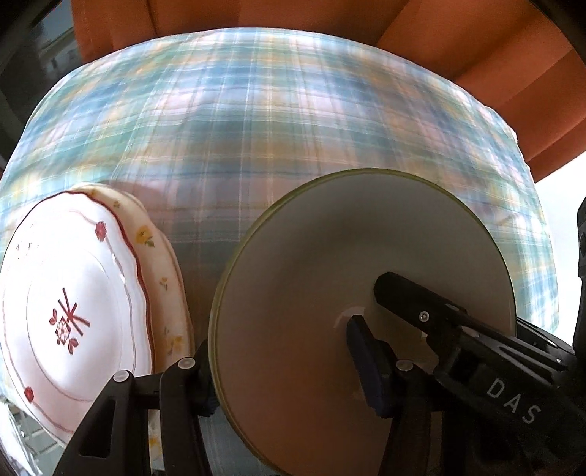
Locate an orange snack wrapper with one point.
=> Not in this picture
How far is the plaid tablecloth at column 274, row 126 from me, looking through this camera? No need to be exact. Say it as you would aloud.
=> Twenty-one centimetres
